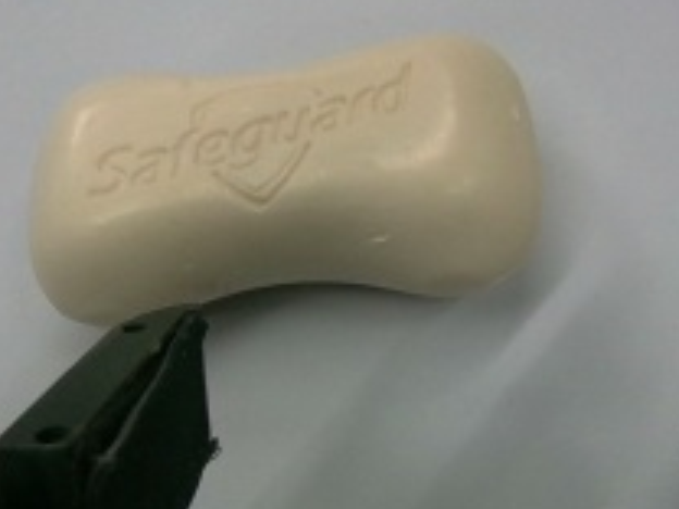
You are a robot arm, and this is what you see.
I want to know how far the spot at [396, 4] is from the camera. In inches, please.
6.8 inches.
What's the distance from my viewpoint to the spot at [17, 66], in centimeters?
18.5 centimeters.
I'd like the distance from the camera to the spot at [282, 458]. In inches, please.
5.2 inches.
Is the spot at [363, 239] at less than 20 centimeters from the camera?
Yes.
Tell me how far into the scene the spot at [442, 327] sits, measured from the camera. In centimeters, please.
13.8 centimeters.
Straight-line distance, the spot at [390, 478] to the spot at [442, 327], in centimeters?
3.1 centimeters.
